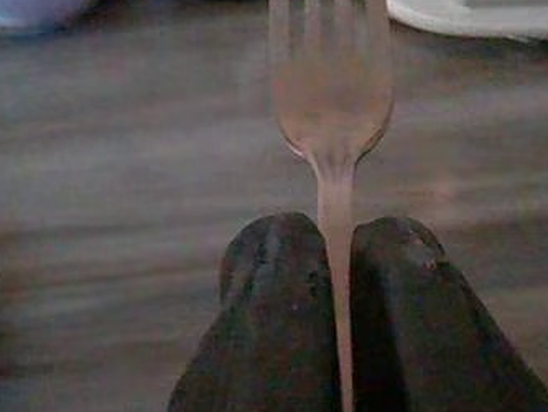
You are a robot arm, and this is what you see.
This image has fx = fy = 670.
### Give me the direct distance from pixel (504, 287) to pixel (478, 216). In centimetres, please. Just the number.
4.6

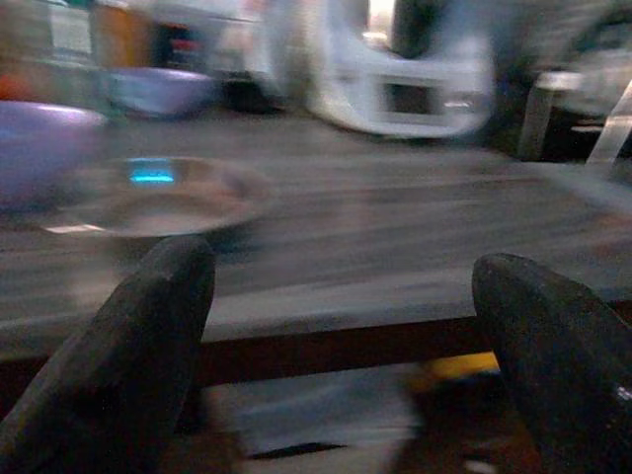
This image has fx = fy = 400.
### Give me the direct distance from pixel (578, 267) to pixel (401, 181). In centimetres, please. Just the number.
20.8

